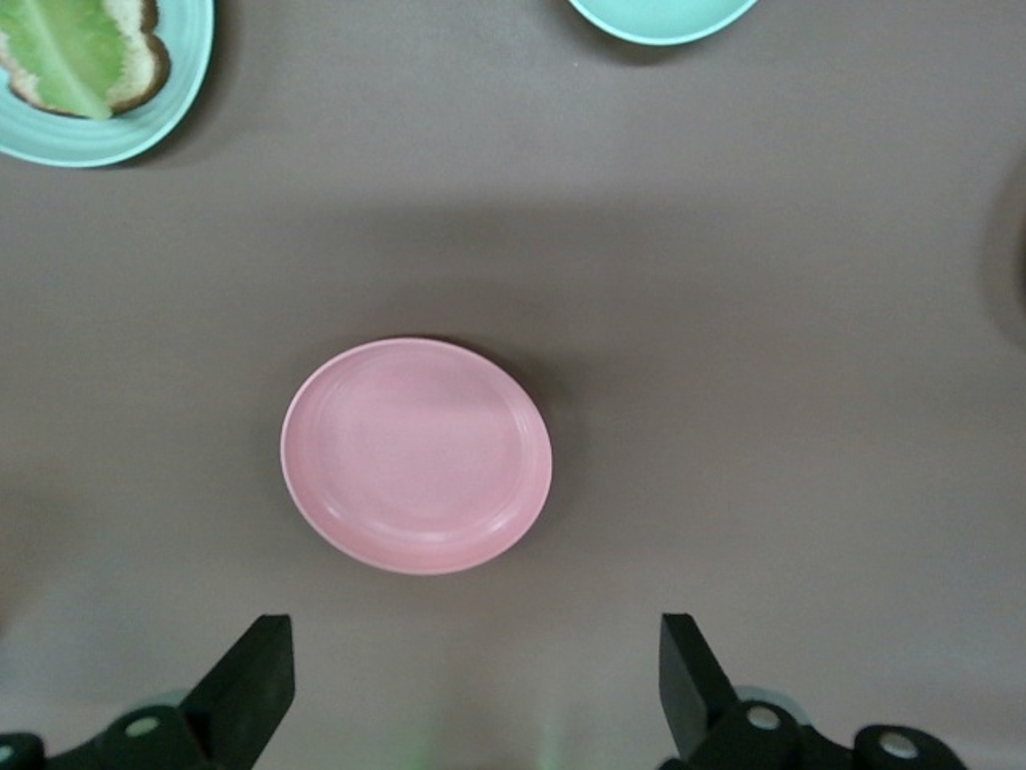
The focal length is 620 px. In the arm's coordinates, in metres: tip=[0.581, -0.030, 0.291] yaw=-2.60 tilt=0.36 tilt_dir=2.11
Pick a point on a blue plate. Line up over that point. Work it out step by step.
Blue plate: at (34, 135)
Spot straight below the gripper: (501, 297)
Offset right in the image ≈ -0.280 m
Offset up in the image ≈ 0.110 m
Image right, in the arm's axes = (cos(yaw), sin(yaw)) = (cos(-2.60), sin(-2.60)) = (-0.857, -0.516)
Image up, in the arm's axes = (-sin(yaw), cos(yaw)) = (0.516, -0.857)
Move = offset right × image right + offset up × image up = -0.280 × (-0.857, -0.516) + 0.110 × (0.516, -0.857) = (0.297, 0.050) m
New position = tip + move = (0.581, -0.030) + (0.297, 0.050) = (0.878, 0.020) m
Distance to move = √(0.297² + 0.050²) = 0.301 m
Already lined up (within 0.02 m)? 0.301 ≥ 0.02, so no
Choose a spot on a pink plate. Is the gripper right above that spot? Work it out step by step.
Pink plate: at (419, 453)
Spot straight below the gripper: (501, 297)
Offset right in the image ≈ -0.067 m
Offset up in the image ≈ -0.122 m
Image right, in the arm's axes = (cos(yaw), sin(yaw)) = (cos(-2.60), sin(-2.60)) = (-0.857, -0.516)
Image up, in the arm's axes = (-sin(yaw), cos(yaw)) = (0.516, -0.857)
Move = offset right × image right + offset up × image up = -0.067 × (-0.857, -0.516) + (-0.122) × (0.516, -0.857) = (-0.006, 0.139) m
New position = tip + move = (0.581, -0.030) + (-0.006, 0.139) = (0.575, 0.109) m
Distance to move = √((-0.006)² + 0.139²) = 0.139 m
Lined up (within 0.02 m)? 0.139 ≥ 0.02, so no
